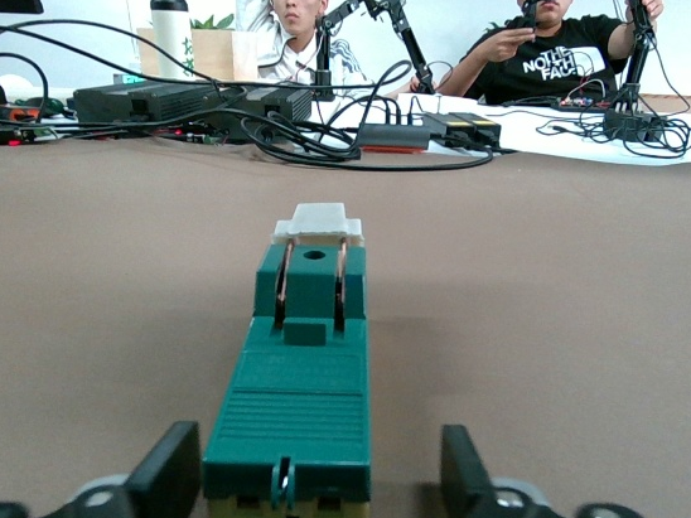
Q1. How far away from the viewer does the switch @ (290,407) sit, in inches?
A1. Depth: 5.4 inches.

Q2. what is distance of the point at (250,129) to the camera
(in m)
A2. The camera is 0.593 metres from the point at (250,129).

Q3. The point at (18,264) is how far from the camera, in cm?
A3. Around 29.4 centimetres.

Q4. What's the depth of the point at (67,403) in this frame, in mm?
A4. Maybe 180 millimetres.

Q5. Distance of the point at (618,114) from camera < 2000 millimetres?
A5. Yes

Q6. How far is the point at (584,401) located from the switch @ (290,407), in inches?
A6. That's roughly 4.7 inches.

